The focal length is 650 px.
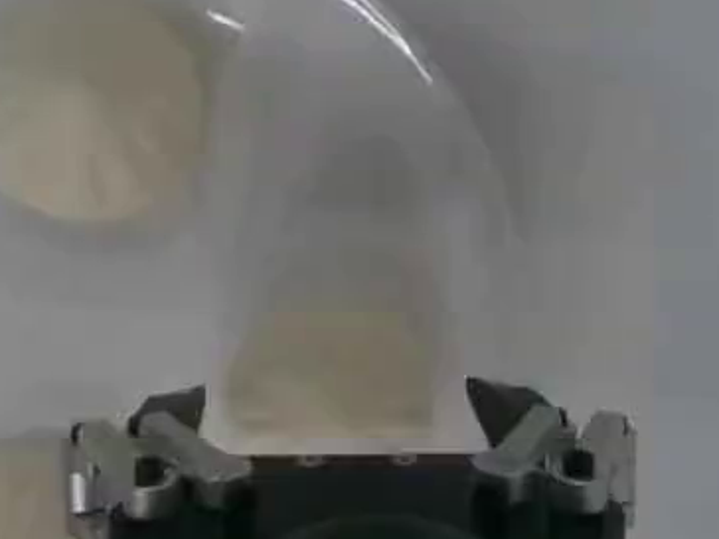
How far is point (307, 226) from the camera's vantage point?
0.802 ft

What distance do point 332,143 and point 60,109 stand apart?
0.097m

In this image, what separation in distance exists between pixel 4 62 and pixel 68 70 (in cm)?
2.2

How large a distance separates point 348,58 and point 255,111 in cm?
4.0

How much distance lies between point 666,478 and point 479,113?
0.174 meters

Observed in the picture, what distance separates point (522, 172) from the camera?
271 millimetres

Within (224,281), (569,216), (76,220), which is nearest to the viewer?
(76,220)

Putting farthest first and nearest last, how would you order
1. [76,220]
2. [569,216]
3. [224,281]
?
[569,216]
[224,281]
[76,220]

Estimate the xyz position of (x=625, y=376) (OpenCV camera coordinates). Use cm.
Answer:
(11.1, 4.4, 28.1)

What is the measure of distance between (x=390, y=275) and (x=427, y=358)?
0.115 feet

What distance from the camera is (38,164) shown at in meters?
0.203

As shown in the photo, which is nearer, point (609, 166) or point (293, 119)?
point (293, 119)

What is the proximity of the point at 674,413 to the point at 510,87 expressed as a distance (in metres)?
0.155

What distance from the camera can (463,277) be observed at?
0.254 metres

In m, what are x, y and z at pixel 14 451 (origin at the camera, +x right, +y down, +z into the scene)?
(-0.121, 0.064, 0.220)

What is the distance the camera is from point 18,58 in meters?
0.207

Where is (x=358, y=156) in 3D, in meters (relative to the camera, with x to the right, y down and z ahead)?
(-0.001, -0.043, 0.245)

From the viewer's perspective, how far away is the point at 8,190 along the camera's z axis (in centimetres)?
20.4

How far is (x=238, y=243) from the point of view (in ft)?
0.784

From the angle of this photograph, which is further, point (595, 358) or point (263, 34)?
point (595, 358)

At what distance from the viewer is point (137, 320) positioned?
231mm

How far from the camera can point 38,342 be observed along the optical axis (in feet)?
0.732
